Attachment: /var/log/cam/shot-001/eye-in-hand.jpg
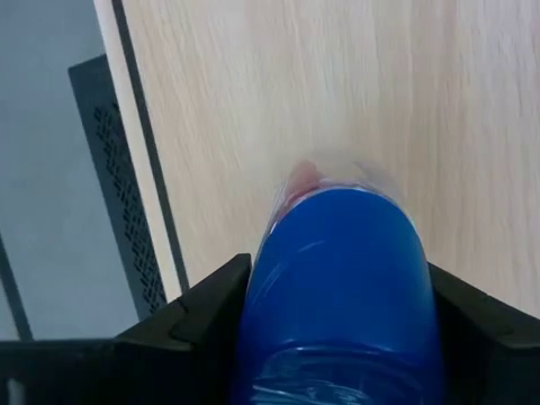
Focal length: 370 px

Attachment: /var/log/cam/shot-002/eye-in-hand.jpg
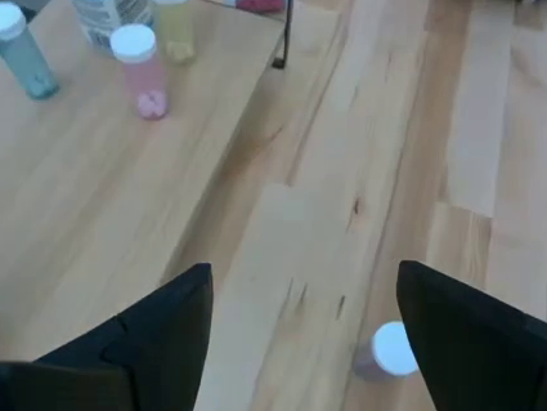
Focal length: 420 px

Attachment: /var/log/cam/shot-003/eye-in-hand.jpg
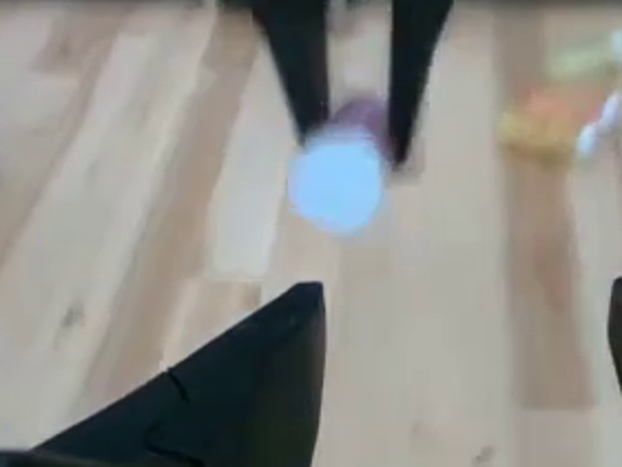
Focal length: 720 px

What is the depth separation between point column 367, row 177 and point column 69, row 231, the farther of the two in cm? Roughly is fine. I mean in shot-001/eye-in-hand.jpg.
Point column 69, row 231 is farther by 115cm.
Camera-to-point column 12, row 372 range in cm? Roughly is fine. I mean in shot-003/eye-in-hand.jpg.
Depth: 40cm.
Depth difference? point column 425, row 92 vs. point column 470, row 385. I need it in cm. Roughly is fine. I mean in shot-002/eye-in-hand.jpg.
31cm behind.
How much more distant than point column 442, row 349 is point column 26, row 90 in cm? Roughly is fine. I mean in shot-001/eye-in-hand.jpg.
Around 119cm, I think.
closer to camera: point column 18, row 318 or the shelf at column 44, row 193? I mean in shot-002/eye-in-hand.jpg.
It looks like point column 18, row 318 is nearer.
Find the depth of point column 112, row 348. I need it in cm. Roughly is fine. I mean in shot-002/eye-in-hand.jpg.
Its depth is about 6cm.
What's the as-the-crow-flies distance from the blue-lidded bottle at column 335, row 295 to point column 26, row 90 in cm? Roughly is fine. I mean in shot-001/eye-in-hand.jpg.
Just about 152cm.
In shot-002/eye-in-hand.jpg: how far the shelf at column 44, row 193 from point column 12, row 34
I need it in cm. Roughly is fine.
Approximately 10cm.
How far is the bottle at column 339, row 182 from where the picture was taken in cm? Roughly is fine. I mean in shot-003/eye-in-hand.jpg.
20cm, roughly.
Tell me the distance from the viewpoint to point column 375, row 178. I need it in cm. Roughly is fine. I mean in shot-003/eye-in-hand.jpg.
I'd estimate 20cm.
